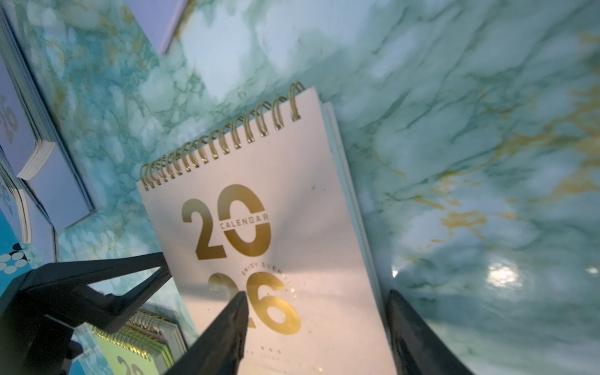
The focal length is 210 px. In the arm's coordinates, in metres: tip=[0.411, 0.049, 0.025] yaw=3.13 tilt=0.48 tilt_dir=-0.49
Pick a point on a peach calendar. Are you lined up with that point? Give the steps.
Peach calendar: at (291, 211)
Spot straight below the gripper: (318, 293)
Error right in the image ≈ -0.013 m
Error up in the image ≈ 0.038 m
Image right, in the arm's axes = (cos(yaw), sin(yaw)) = (cos(3.13), sin(3.13)) = (-1.000, 0.012)
Image up, in the arm's axes = (-sin(yaw), cos(yaw)) = (-0.012, -1.000)
Move = error right * image right + error up * image up = -0.013 * (-1.000, 0.012) + 0.038 * (-0.012, -1.000) = (0.013, -0.038) m
Target = tip + move = (0.411, 0.049) + (0.013, -0.038) = (0.424, 0.011) m
Length of the move = sqrt(0.013^2 + (-0.038)^2) = 0.040 m
Lined up (within 0.02 m)? 0.040 >= 0.02, so no
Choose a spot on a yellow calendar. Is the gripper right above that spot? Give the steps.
Yellow calendar: at (136, 357)
Spot straight below the gripper: (318, 293)
Error right in the image ≈ -0.181 m
Error up in the image ≈ -0.125 m
Image right, in the arm's axes = (cos(yaw), sin(yaw)) = (cos(3.13), sin(3.13)) = (-1.000, 0.012)
Image up, in the arm's axes = (-sin(yaw), cos(yaw)) = (-0.012, -1.000)
Move = error right * image right + error up * image up = -0.181 * (-1.000, 0.012) + (-0.125) * (-0.012, -1.000) = (0.182, 0.123) m
Target = tip + move = (0.411, 0.049) + (0.182, 0.123) = (0.593, 0.172) m
Length of the move = sqrt(0.182^2 + 0.123^2) = 0.220 m
Lined up (within 0.02 m)? 0.220 >= 0.02, so no
